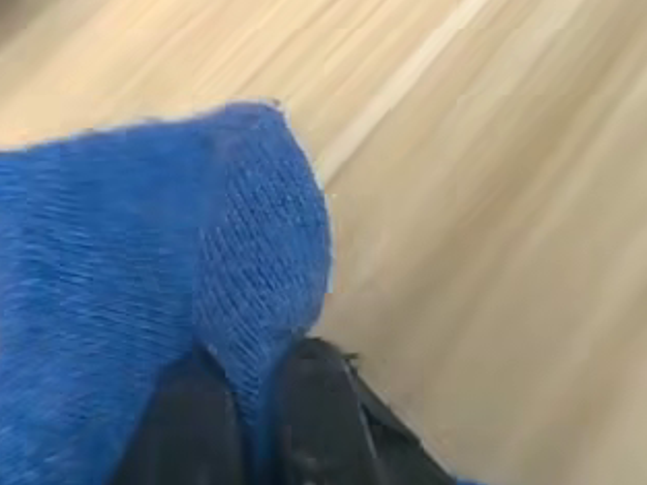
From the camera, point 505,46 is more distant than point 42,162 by 5.6 cm.
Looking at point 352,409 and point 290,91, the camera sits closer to point 352,409.
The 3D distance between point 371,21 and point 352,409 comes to 11.3 cm.
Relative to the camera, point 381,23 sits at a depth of 17.2 cm.
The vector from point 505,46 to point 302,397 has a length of 11.2 cm.
